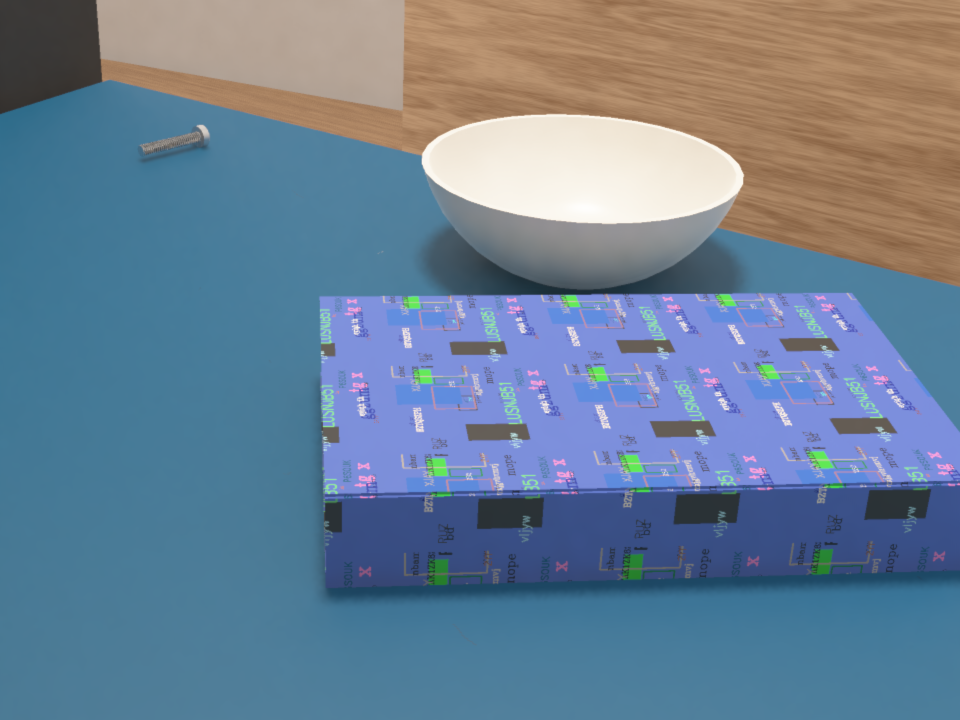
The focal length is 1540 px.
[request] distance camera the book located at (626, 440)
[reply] Looks like 0.476 m.
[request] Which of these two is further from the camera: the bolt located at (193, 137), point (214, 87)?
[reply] Point (214, 87) lies farther out.
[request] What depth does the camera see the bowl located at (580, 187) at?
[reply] Around 0.723 m.
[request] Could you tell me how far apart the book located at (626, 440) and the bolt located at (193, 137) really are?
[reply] Looks like 0.398 m.
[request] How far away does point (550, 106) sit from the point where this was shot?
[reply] About 1.136 m.
